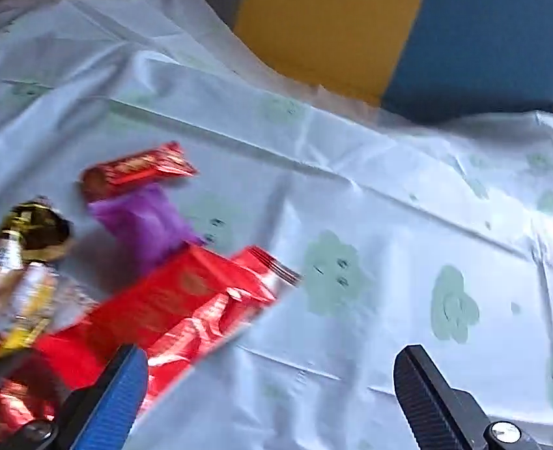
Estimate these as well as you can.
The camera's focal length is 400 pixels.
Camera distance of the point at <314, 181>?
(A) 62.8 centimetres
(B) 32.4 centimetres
B
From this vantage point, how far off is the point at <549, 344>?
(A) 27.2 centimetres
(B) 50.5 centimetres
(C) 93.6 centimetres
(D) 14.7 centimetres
A
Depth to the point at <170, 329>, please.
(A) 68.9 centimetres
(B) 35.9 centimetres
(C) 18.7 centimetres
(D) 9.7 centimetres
C
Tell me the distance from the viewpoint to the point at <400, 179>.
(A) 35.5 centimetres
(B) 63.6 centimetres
A
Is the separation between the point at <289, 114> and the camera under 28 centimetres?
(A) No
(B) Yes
A
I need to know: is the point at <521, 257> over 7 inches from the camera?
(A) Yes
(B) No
A
